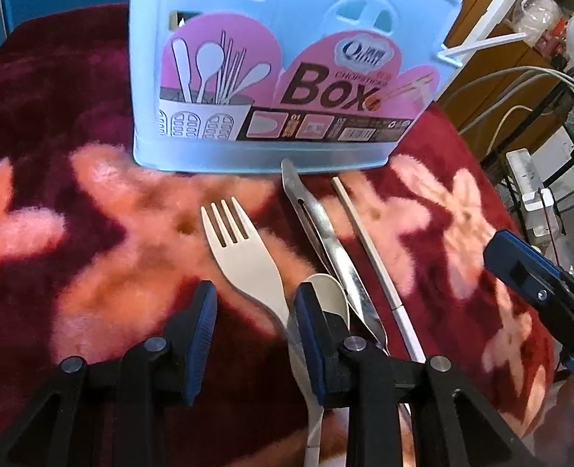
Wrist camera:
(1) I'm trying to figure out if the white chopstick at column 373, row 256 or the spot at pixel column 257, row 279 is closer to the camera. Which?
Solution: The spot at pixel column 257, row 279.
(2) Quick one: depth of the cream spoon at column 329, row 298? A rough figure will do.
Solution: 5 in.
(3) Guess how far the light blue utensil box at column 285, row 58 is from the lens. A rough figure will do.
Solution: 4 in.
